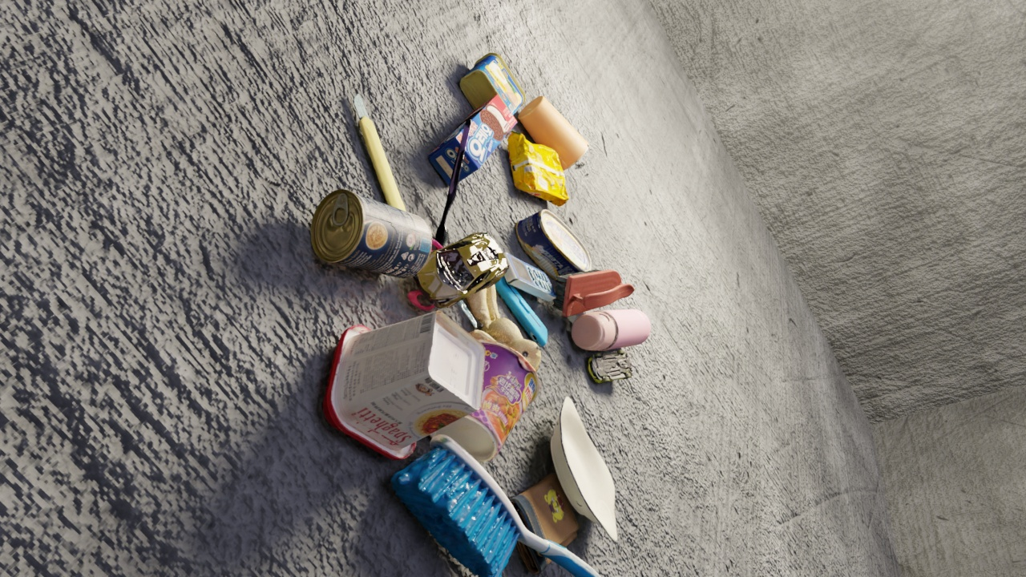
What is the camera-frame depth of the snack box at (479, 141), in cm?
108.0
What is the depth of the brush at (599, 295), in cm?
115.0
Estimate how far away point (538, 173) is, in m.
1.215
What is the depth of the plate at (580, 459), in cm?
97.1
